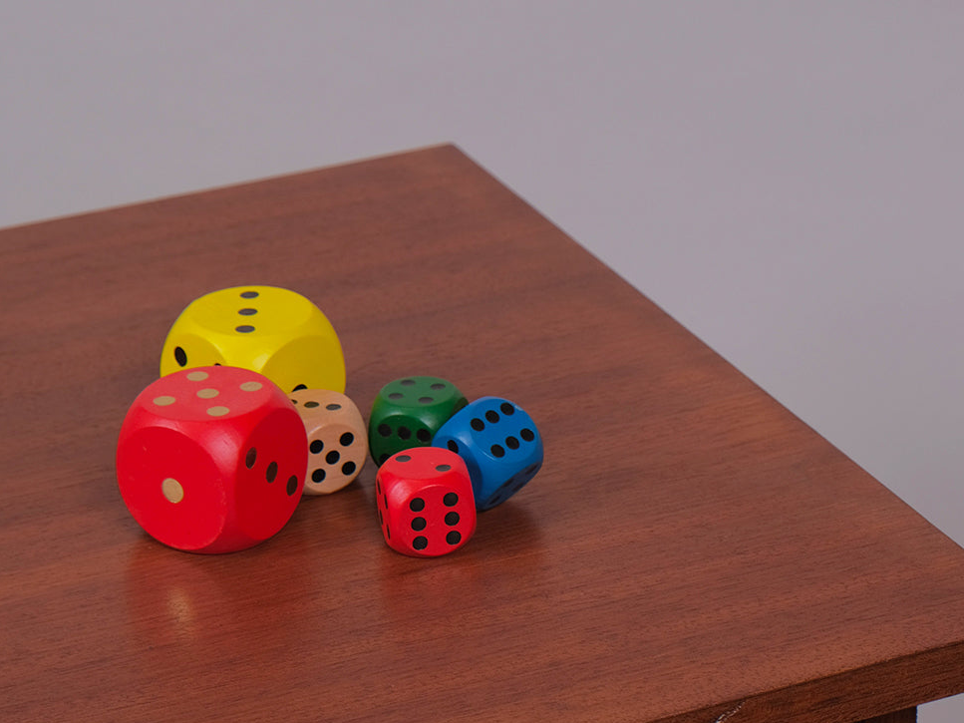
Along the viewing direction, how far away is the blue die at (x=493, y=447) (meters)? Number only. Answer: 1.83
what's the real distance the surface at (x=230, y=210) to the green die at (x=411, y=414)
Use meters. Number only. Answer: 0.43
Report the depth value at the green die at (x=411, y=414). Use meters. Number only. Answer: 1.88
